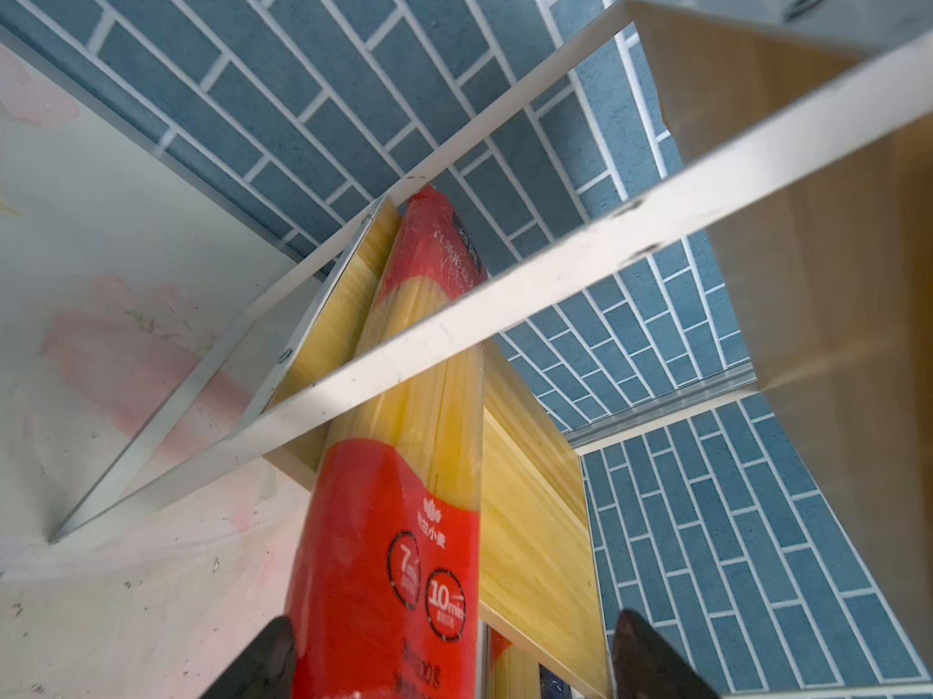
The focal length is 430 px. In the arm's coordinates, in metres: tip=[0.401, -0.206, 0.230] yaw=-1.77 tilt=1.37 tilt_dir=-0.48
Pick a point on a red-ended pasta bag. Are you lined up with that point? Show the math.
Red-ended pasta bag: at (386, 561)
Going straight down, the gripper lands at: (353, 640)
Error right in the image: about 0.005 m
Error up in the image: about 0.020 m
Image right, in the arm's axes = (cos(yaw), sin(yaw)) = (cos(-1.77), sin(-1.77)) = (-0.198, -0.980)
Image up, in the arm's axes = (-sin(yaw), cos(yaw)) = (0.980, -0.198)
Move = error right * image right + error up * image up = 0.005 * (-0.198, -0.980) + 0.020 * (0.980, -0.198) = (0.019, -0.009) m
Target = tip + move = (0.401, -0.206) + (0.019, -0.009) = (0.420, -0.215) m
Distance to move = sqrt(0.019^2 + (-0.009)^2) = 0.021 m
Lined up (within 0.02 m)? 0.021 >= 0.02, so no
